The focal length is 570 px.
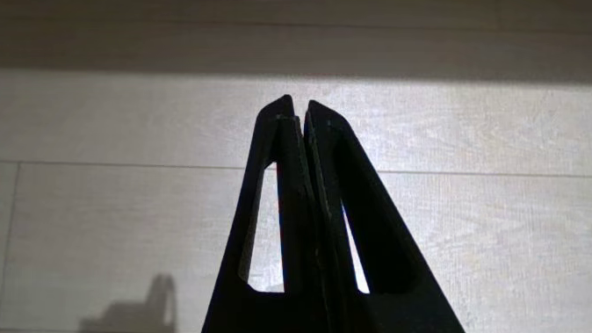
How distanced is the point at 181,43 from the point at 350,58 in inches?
8.72

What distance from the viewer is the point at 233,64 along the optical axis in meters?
0.73

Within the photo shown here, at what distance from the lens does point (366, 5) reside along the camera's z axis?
76.5 cm

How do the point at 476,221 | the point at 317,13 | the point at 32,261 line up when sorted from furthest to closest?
the point at 317,13, the point at 476,221, the point at 32,261

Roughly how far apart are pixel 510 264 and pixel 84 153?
53.2 centimetres

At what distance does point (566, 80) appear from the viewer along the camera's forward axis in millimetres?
761

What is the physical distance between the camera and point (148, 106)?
709mm

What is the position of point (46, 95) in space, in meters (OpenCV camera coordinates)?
(-0.317, -0.090, 0.701)

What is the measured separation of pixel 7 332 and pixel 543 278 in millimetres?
625

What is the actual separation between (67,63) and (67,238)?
0.739 ft

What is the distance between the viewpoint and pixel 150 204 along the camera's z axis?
2.236ft

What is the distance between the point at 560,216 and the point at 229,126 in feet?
1.38

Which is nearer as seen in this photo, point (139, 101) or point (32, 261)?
point (32, 261)

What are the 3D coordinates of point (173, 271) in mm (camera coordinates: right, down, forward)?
(-144, 123, 666)

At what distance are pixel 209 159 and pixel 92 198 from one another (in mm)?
149

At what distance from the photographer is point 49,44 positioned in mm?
717

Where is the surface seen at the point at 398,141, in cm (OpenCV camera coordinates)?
(12.7, -3.2, 72.4)

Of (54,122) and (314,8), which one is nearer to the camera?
(54,122)

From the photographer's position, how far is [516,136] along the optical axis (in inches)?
29.03

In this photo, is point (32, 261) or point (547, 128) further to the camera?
point (547, 128)

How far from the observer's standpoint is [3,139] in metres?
0.68

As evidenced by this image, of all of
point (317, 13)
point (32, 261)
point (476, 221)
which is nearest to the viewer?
point (32, 261)

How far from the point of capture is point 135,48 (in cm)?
72.5
